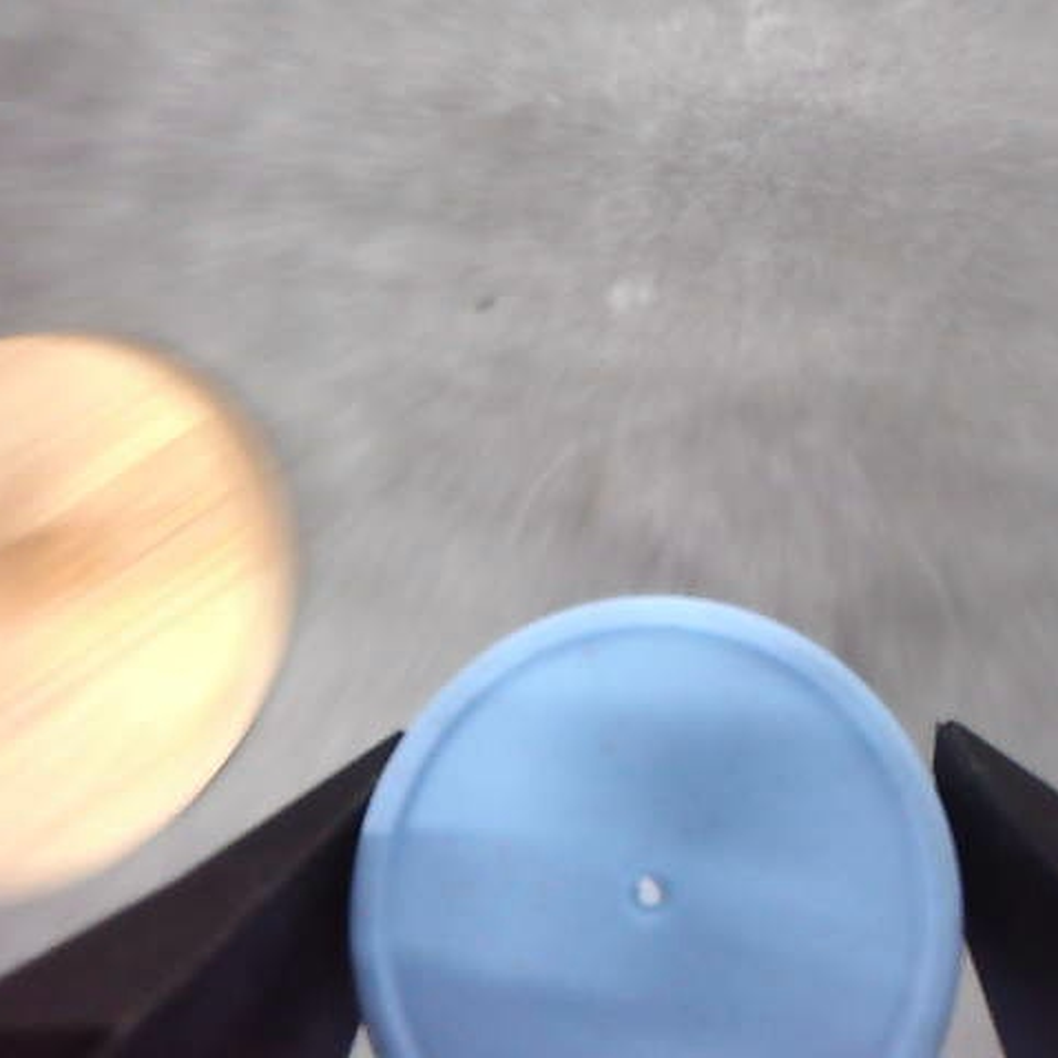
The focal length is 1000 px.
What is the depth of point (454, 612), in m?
0.261
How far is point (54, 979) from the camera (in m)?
0.073
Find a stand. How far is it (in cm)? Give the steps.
Position in the image: (89, 616)
Edges: (117, 343), (120, 857)
Size in the image = √((120 − 117)² + (857 − 343)²) = 514 px
Physical size ≈ 13.5 cm
Depth = focal length × physical size / size in the image = 1000 × 13.5 / 514 = 26.3 cm
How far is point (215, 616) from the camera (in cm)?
25.5
